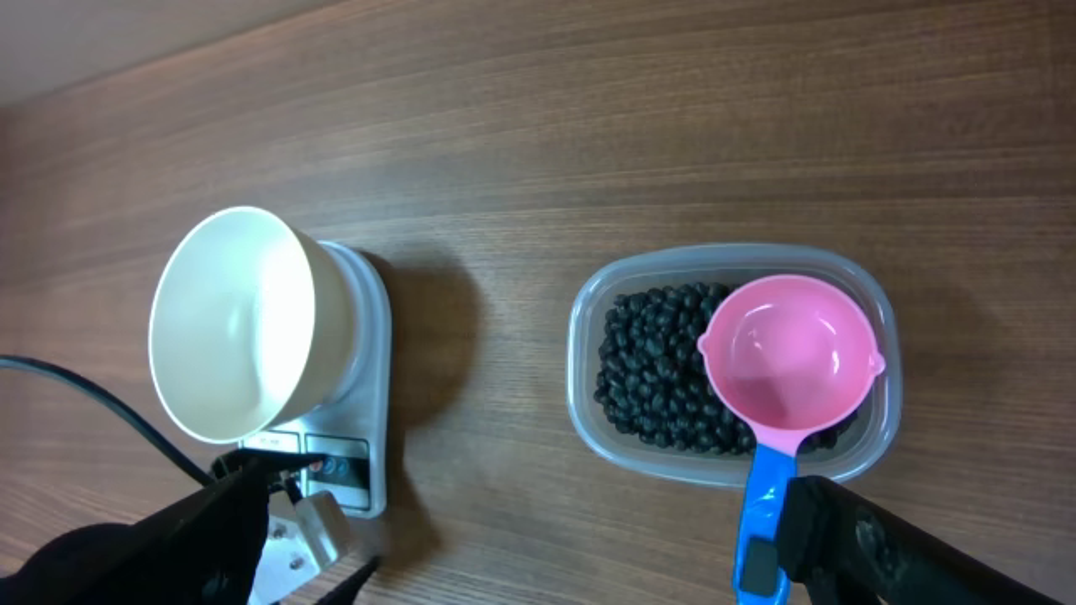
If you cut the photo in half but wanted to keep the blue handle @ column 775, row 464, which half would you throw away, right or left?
left

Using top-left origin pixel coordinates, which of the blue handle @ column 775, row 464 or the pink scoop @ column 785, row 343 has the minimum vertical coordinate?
the pink scoop

